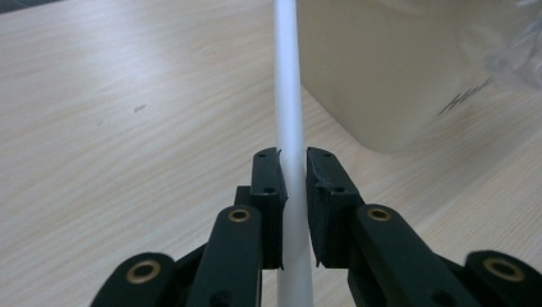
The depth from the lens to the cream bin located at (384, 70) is 17.2 cm.
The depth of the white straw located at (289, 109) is 11.4 cm.
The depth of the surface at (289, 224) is 9.2 cm.
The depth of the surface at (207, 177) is 20.3 cm.
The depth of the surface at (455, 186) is 21.0 cm.
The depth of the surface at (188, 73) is 26.1 cm.
